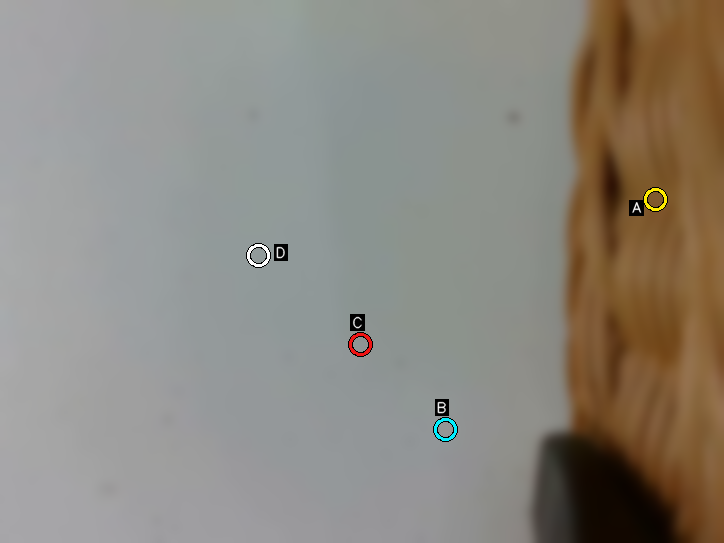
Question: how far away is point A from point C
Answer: 6.0 cm

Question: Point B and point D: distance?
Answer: 5.0 cm

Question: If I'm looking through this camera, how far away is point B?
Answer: 13.6 cm

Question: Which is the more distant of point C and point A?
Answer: point C

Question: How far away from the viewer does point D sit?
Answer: 12.9 cm

